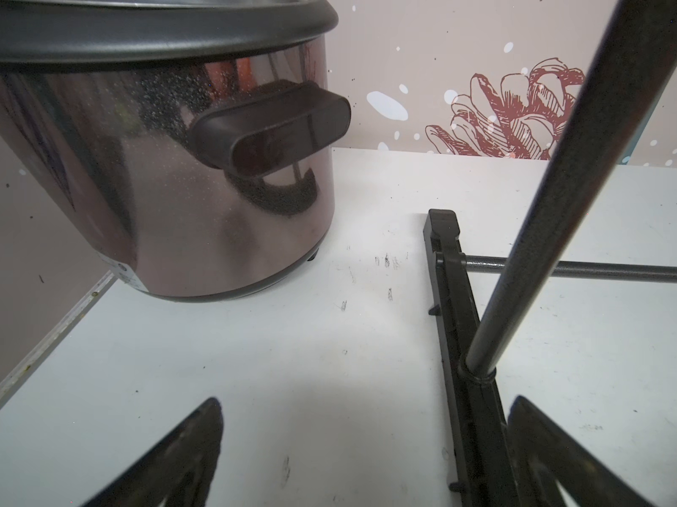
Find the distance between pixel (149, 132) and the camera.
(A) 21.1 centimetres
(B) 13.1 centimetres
B
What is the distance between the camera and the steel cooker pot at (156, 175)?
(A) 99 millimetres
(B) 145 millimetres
B
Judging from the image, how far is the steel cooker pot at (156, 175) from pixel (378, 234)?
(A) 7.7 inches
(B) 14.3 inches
A
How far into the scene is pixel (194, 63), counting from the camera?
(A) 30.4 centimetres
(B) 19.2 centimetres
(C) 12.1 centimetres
C
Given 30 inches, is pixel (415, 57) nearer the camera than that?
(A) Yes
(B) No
A
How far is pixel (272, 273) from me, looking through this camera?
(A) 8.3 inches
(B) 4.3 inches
A
